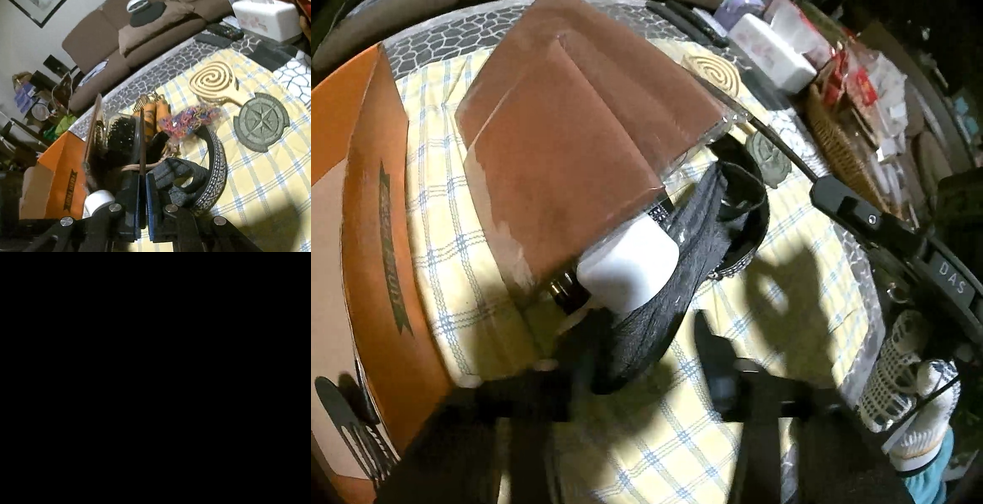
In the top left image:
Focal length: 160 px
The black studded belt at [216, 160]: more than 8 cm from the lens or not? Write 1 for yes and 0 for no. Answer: 1
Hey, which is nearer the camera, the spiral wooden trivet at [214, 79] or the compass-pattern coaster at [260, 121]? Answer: The compass-pattern coaster.
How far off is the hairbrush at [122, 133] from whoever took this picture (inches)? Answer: 9.6 in.
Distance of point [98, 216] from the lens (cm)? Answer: 6.2 cm.
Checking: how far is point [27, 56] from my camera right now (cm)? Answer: 135.5 cm.
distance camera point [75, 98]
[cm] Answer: 111.8 cm.
